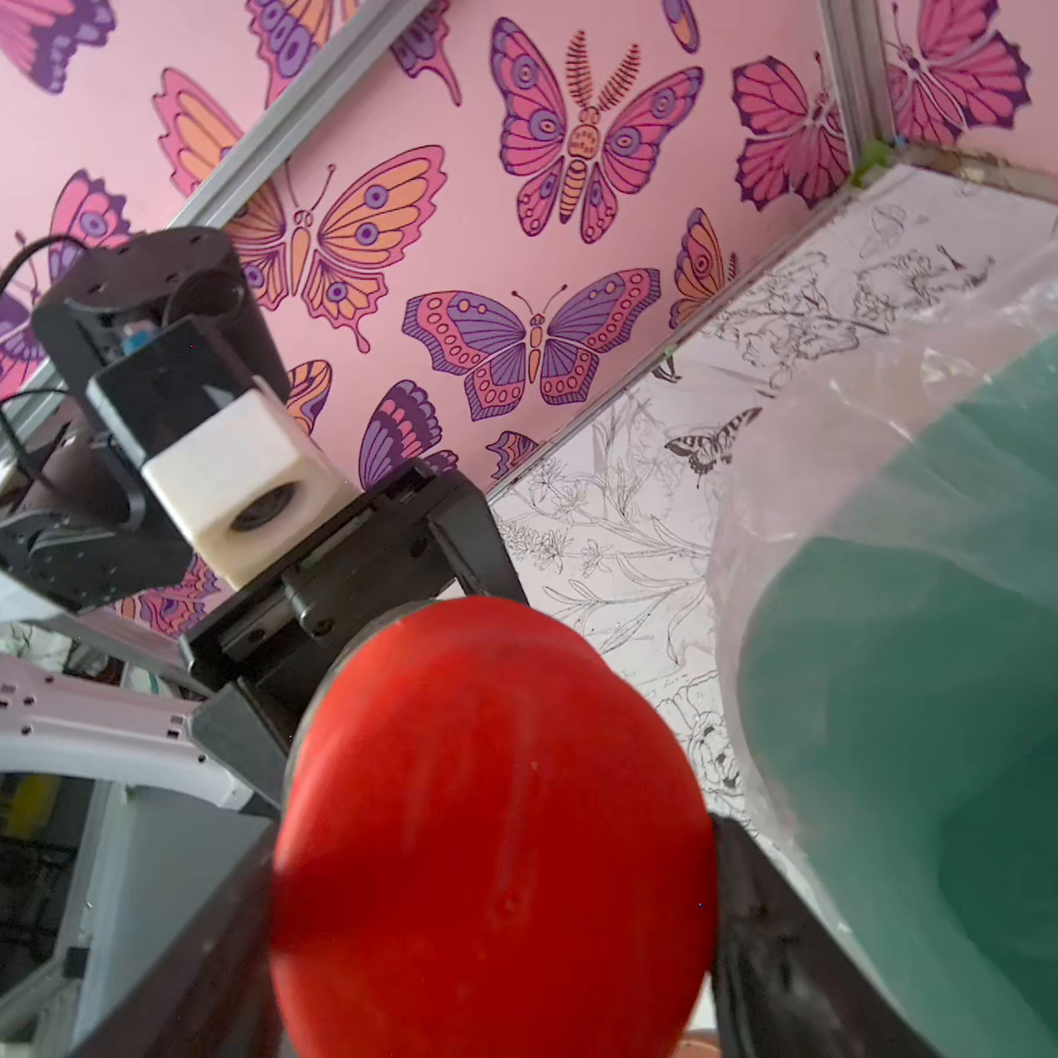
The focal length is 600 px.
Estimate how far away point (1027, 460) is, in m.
0.178
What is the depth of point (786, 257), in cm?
63.5
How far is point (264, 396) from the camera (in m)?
0.135
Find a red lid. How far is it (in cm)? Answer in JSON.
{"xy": [493, 861], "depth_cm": 8.1}
